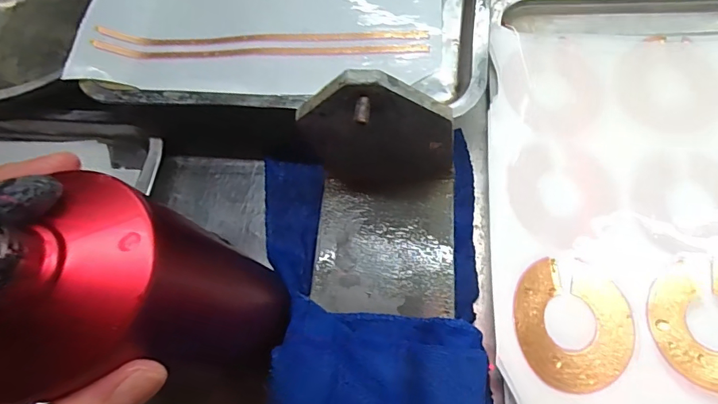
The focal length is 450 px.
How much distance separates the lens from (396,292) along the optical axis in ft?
1.033

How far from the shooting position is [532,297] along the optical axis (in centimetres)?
29.4

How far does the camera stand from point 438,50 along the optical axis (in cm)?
33.5

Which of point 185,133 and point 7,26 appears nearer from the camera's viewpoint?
point 185,133

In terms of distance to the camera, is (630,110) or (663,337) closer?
(663,337)

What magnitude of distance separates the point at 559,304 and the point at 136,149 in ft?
1.145

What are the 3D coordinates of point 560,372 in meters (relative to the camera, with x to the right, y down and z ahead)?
(0.128, 0.107, 0.279)

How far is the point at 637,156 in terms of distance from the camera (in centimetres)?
32.2

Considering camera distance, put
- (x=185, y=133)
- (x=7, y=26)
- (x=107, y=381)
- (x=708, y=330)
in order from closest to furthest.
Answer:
(x=107, y=381)
(x=708, y=330)
(x=185, y=133)
(x=7, y=26)

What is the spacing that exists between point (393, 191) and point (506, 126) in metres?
0.101

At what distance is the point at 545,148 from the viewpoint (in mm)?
331

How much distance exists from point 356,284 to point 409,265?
0.039m

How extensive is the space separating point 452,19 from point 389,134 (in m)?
0.124

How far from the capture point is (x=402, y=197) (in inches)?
13.42

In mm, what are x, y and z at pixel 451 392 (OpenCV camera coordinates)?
(54, 108, 261)

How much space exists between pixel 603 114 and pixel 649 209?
8.3cm

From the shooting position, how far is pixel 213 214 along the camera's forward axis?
376 mm

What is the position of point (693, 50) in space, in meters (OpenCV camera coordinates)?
(0.285, -0.129, 0.344)

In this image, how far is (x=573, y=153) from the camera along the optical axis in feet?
1.082

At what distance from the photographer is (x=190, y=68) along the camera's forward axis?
370mm

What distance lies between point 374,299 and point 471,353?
0.250 ft

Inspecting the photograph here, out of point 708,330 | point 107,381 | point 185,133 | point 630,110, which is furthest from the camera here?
point 185,133

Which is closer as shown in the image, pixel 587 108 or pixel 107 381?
pixel 107 381
